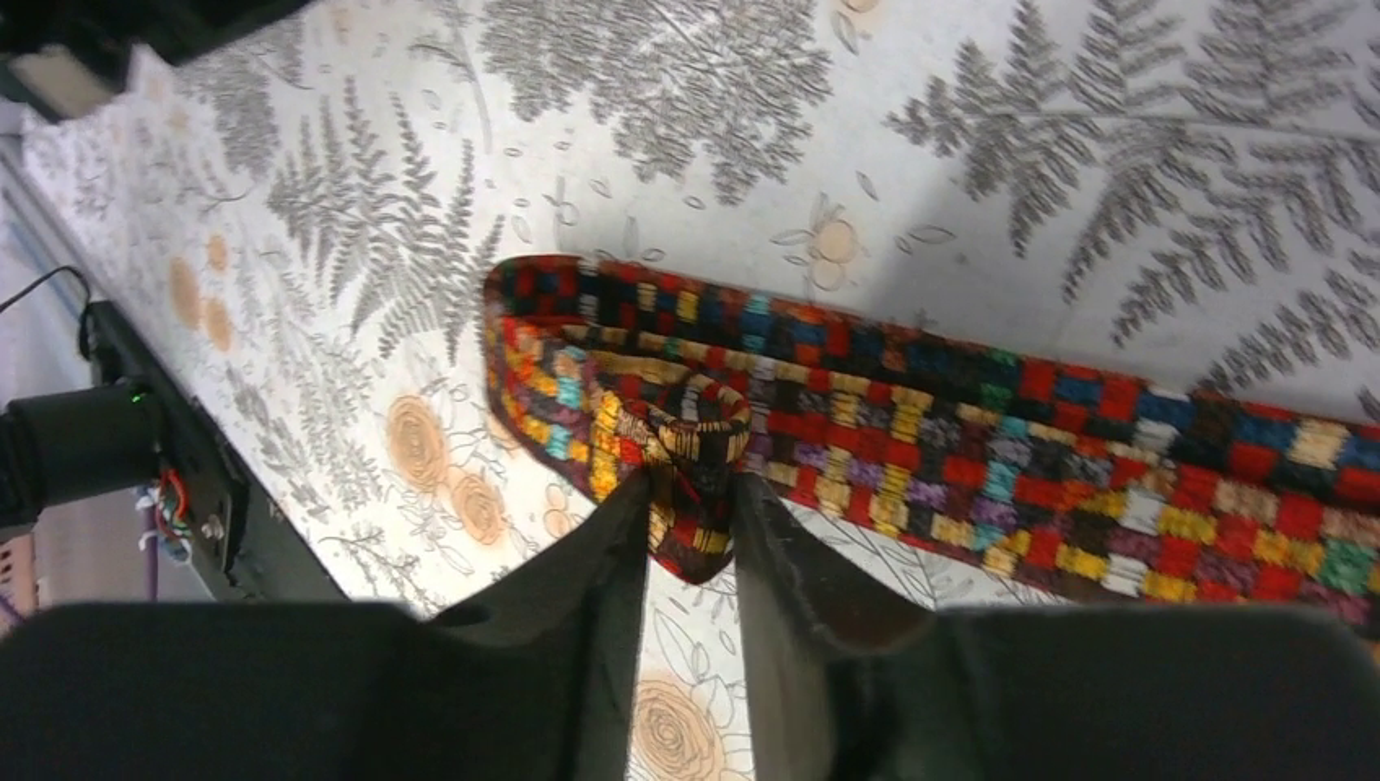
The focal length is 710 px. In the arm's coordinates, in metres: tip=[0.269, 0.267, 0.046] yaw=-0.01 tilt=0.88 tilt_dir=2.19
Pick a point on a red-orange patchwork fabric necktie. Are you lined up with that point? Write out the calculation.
Red-orange patchwork fabric necktie: at (1113, 488)
Going straight down, the gripper lands at: (692, 485)
Error right in the picture ≈ 0.075 m
Error up in the picture ≈ 0.005 m
Picture right, in the arm's axes = (cos(yaw), sin(yaw)) = (cos(-0.01), sin(-0.01)) = (1.000, -0.010)
Picture up, in the arm's axes = (-sin(yaw), cos(yaw)) = (0.010, 1.000)
Move = error right × picture right + error up × picture up = 0.075 × (1.000, -0.010) + 0.005 × (0.010, 1.000) = (0.075, 0.004) m
Goal = tip + move = (0.269, 0.267) + (0.075, 0.004) = (0.344, 0.271) m
Length of the move = √(0.075² + 0.004²) = 0.075 m
Lined up (within 0.02 m)? 0.075 ≥ 0.02, so no
